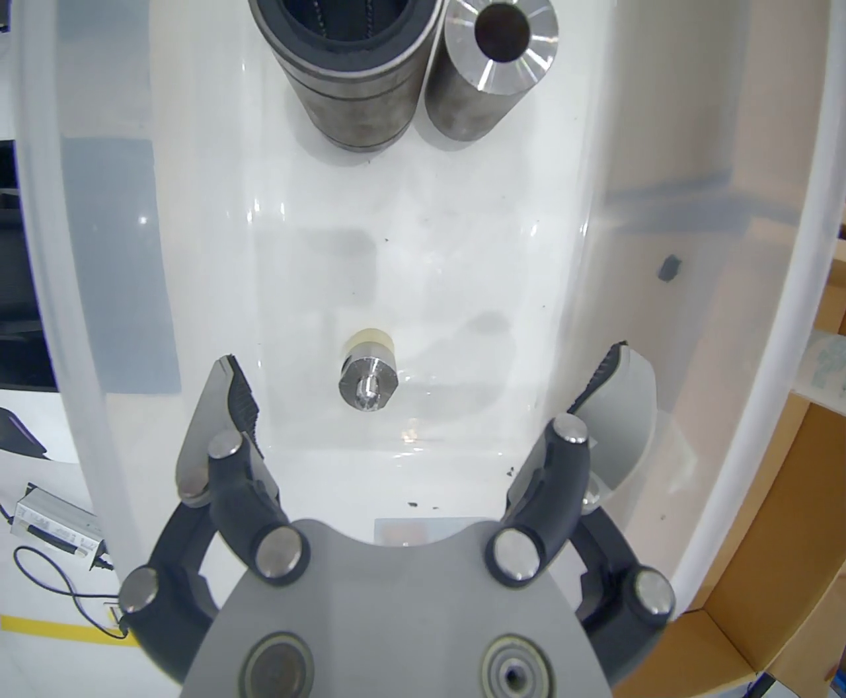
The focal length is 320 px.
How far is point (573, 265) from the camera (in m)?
0.170
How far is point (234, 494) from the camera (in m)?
0.071
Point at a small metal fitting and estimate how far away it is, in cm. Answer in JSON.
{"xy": [368, 381], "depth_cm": 12.8}
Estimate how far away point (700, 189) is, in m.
0.105
